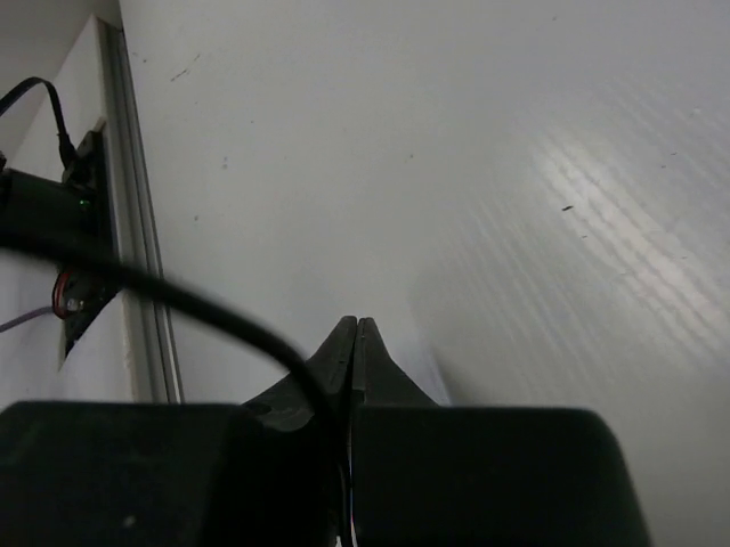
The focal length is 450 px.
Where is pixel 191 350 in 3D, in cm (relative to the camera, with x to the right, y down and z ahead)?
(-10.7, 4.7, 26.0)

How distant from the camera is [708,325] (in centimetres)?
11.4

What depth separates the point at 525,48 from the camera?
6.48 inches

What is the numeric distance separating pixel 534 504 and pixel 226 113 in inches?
12.12

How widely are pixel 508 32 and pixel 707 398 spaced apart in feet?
0.46

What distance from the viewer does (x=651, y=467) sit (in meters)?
0.12

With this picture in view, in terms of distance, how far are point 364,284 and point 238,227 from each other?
4.08 inches

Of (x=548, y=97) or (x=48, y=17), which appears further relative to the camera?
(x=48, y=17)

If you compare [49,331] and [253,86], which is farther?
[49,331]

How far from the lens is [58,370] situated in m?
0.38

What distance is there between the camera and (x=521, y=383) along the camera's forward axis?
0.460ft

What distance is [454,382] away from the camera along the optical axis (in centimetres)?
15.4

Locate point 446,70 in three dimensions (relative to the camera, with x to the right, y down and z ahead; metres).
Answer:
(0.030, -0.083, 0.185)

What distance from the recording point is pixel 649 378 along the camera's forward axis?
12.0cm

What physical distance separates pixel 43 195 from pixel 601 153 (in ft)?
1.28

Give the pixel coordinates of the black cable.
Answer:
(172,299)

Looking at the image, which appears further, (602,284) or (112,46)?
(112,46)

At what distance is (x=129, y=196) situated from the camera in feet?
1.21
